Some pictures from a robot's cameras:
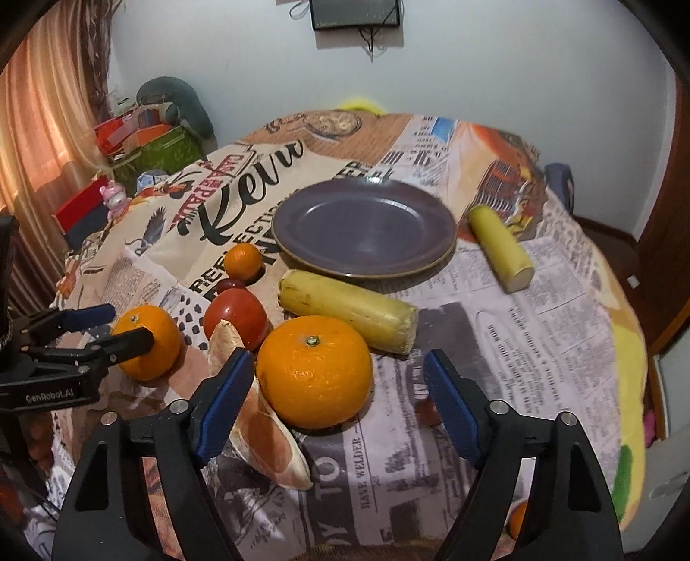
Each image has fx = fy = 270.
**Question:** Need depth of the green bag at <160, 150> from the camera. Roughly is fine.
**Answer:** ~42 inches.

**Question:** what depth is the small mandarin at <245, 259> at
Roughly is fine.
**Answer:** ~9 inches.

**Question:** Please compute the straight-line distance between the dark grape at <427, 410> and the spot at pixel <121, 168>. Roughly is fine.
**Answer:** ~69 inches.

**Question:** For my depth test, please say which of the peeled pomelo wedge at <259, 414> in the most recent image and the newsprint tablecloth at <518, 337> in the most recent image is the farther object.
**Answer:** The newsprint tablecloth.

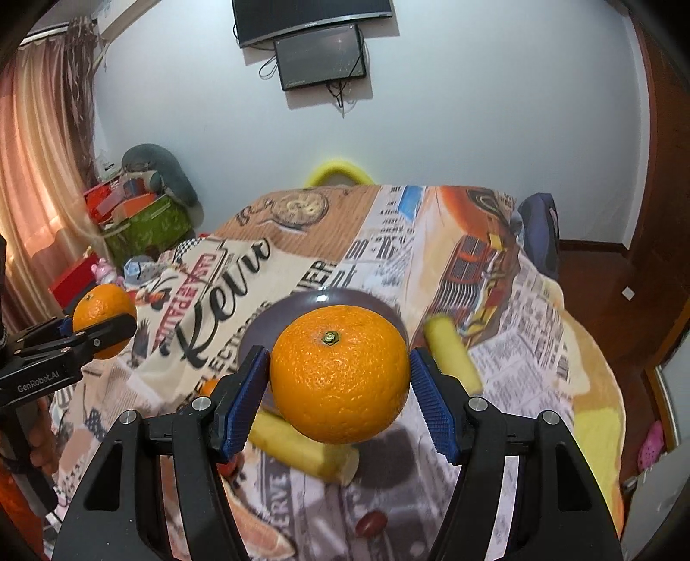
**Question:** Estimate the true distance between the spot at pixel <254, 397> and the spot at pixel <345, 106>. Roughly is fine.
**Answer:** ~51 inches.

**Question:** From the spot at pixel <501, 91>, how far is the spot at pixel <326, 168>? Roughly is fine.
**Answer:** ~39 inches.

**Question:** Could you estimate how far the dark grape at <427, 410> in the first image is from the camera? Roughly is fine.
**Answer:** ~6 inches.

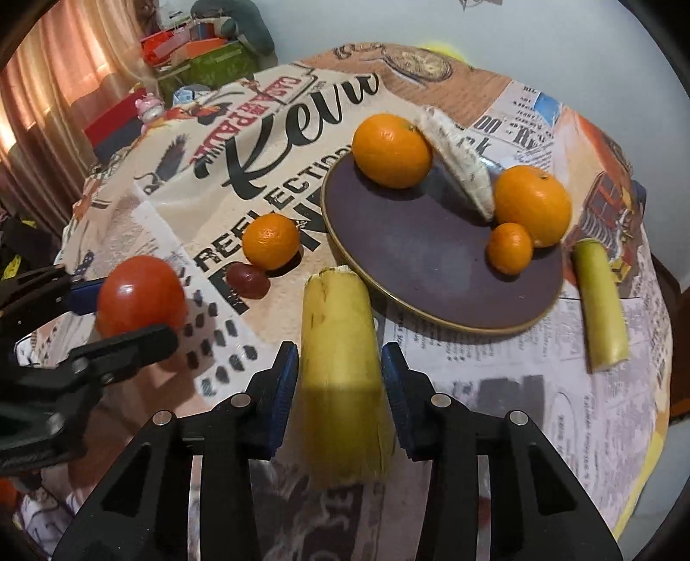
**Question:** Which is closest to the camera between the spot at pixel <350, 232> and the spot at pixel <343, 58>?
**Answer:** The spot at pixel <350, 232>.

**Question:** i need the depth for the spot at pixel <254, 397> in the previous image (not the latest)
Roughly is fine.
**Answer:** ~3 inches.

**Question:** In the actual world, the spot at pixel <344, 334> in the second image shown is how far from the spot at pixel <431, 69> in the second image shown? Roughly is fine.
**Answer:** ~52 inches.

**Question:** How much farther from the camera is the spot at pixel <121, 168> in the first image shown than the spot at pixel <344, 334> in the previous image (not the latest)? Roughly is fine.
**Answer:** 37 inches.

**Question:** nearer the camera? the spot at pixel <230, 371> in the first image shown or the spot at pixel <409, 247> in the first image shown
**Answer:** The spot at pixel <230, 371> in the first image shown.

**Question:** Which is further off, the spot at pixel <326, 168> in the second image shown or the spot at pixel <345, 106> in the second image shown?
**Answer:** The spot at pixel <326, 168> in the second image shown.

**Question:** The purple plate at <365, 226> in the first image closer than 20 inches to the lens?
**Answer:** Yes.

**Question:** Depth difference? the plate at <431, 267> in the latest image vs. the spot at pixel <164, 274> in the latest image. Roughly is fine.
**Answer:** ~2 inches.

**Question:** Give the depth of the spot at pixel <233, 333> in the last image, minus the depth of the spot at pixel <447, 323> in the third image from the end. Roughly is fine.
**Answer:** -2 inches.

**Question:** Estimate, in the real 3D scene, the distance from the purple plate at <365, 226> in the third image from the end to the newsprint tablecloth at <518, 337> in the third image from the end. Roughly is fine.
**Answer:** ~7 inches.

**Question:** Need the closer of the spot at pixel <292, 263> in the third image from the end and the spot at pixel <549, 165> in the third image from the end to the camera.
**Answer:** The spot at pixel <292, 263> in the third image from the end.

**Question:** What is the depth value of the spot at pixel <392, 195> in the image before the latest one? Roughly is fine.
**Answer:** ~22 inches.

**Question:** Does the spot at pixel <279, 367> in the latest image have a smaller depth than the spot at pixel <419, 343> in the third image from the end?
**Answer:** Yes.

